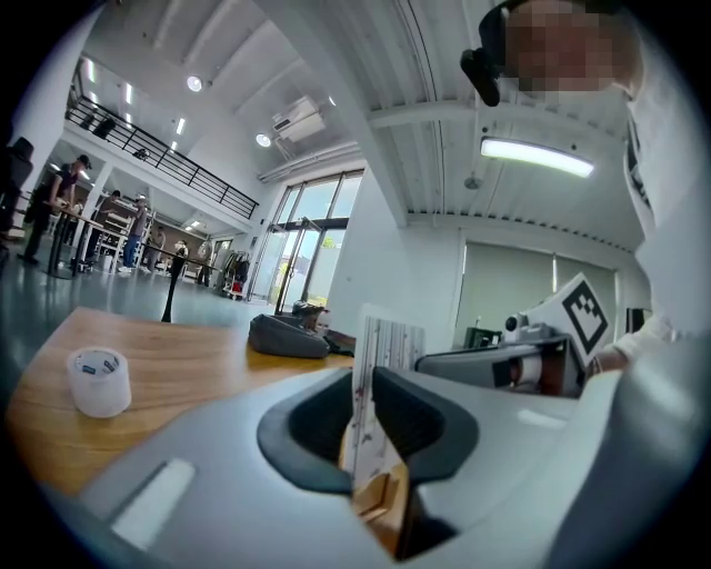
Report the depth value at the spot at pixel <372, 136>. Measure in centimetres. Approx. 133 cm
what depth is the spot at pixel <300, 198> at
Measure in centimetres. Approx. 481 cm
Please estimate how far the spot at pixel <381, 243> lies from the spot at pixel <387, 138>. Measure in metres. Approx. 1.79 m
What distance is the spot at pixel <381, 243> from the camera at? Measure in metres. Approx. 3.07 m
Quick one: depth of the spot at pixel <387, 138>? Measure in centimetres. Approx. 152 cm
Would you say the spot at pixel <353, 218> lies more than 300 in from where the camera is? No
